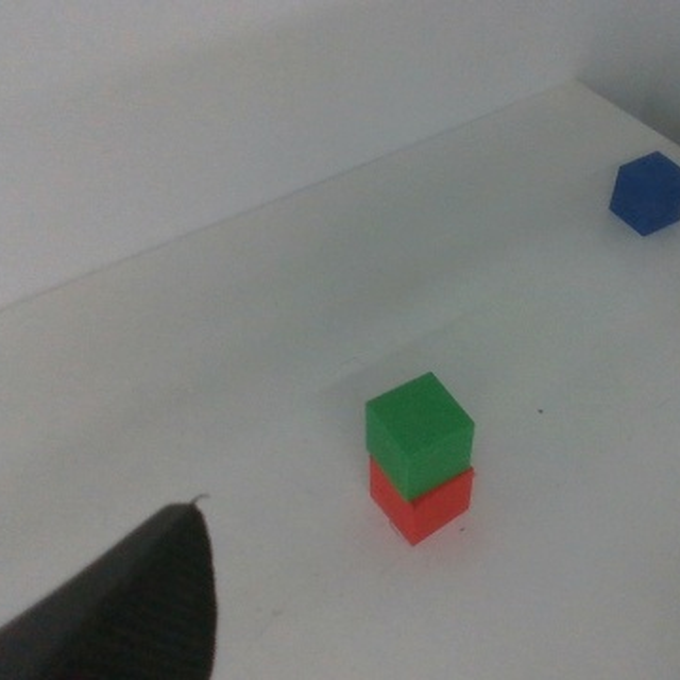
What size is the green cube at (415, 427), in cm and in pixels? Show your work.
Actual span: about 6.8 cm
Edges: (394, 389), (445, 480)
Span in pixels = sqrt((445 - 394)^2 + (480 - 389)^2) = 104 px
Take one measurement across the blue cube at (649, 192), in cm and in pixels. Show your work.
Actual span: about 6.7 cm
Edges: (628, 222), (673, 162)
Span in pixels = sqrt((673 - 628)^2 + (222 - 162)^2) = 75 px
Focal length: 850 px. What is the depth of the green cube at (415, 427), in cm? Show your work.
Distance from the camera = focal length * actual span / span in pixels = 850 * 6.8 / 104 = 55.6 cm
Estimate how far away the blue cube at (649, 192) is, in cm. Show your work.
Distance from the camera = focal length * actual span / span in pixels = 850 * 6.7 / 75 = 75.9 cm
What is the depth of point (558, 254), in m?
0.793
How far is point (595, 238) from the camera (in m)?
0.809
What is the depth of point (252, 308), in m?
0.739
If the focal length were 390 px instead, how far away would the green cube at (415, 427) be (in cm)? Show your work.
Distance from the camera = focal length * actual span / span in pixels = 390 * 6.8 / 104 = 25.5 cm
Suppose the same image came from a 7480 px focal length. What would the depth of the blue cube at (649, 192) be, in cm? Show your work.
Distance from the camera = focal length * actual span / span in pixels = 7480 * 6.7 / 75 = 668.2 cm
